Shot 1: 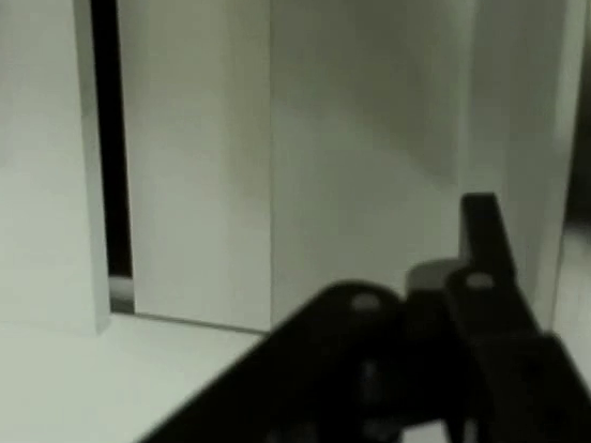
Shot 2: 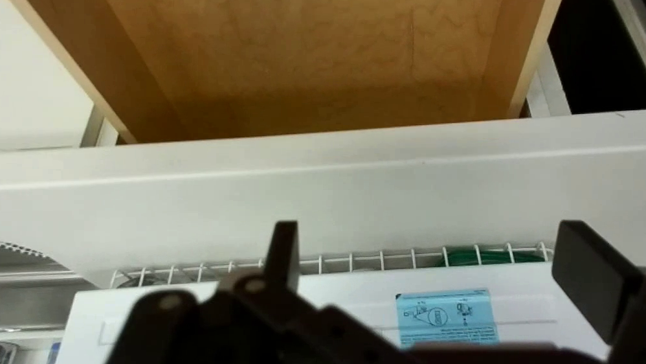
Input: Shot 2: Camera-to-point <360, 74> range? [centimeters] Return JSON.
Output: {"value_cm": 53.0}
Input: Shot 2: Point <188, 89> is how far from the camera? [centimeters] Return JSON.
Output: {"value_cm": 55.5}
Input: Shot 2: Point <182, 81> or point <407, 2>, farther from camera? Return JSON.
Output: {"value": "point <182, 81>"}
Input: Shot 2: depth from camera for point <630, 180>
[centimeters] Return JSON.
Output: {"value_cm": 42.3}
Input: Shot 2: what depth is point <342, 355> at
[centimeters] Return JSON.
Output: {"value_cm": 8.4}
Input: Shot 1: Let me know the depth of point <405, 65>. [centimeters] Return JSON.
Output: {"value_cm": 19.7}
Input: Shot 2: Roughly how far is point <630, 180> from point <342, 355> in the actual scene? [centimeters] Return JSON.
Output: {"value_cm": 43.7}
